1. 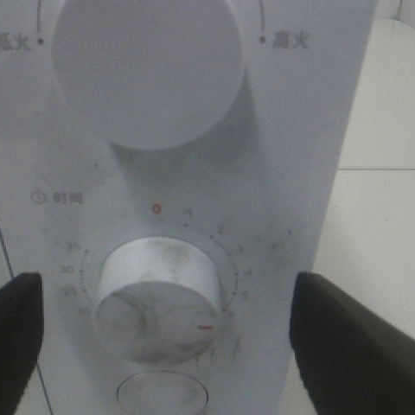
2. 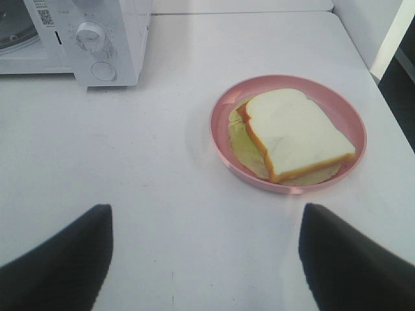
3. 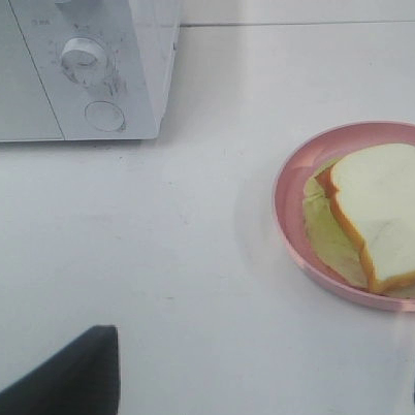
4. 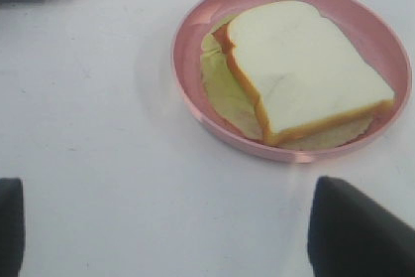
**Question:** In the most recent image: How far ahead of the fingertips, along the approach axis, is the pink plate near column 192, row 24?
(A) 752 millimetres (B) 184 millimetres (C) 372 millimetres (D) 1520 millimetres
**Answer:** C

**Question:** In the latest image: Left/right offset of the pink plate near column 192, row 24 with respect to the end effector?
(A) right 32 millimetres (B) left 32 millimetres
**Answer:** A

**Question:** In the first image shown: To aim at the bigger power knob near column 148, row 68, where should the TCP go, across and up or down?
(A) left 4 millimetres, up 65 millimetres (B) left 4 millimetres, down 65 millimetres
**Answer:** A

